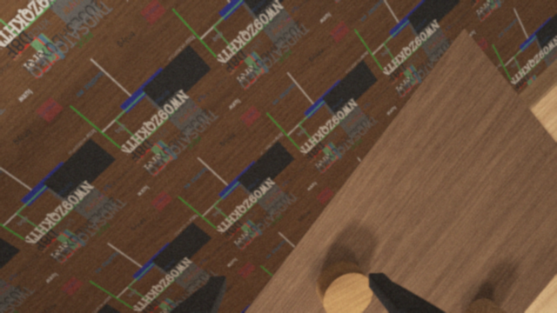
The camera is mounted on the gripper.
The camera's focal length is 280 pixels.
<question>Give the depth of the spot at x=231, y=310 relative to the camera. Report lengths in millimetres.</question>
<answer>1012</answer>
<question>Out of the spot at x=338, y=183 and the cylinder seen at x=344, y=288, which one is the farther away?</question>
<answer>spot at x=338, y=183</answer>
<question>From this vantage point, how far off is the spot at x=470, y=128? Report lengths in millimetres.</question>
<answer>293</answer>
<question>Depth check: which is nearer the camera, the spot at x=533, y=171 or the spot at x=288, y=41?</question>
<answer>spot at x=533, y=171</answer>
